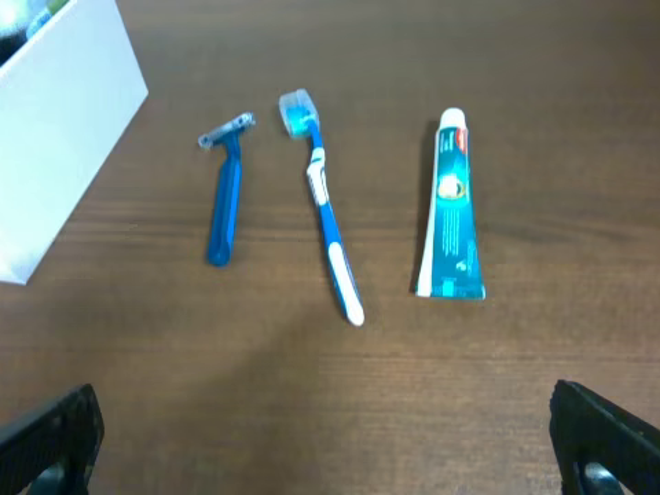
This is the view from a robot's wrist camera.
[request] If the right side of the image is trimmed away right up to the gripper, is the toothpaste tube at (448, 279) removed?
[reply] Yes.
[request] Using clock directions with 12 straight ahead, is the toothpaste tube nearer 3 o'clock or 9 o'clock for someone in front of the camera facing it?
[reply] 9 o'clock.
